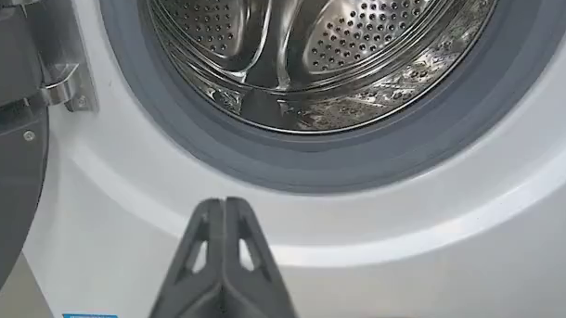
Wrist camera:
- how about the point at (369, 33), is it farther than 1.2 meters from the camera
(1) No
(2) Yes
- (1) No
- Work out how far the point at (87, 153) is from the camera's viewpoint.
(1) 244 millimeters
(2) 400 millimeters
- (2) 400 millimeters
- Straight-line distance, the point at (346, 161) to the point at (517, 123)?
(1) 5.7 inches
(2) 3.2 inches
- (1) 5.7 inches
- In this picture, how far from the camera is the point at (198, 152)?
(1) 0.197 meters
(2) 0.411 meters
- (2) 0.411 meters
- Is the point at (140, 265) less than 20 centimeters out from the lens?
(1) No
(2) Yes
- (1) No
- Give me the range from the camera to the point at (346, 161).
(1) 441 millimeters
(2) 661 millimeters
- (1) 441 millimeters
